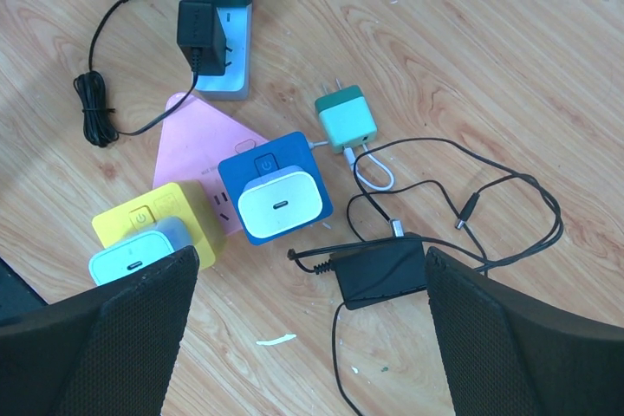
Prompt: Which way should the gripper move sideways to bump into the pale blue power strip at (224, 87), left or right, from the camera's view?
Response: left

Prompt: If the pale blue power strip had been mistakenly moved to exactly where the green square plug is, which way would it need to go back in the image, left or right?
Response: left

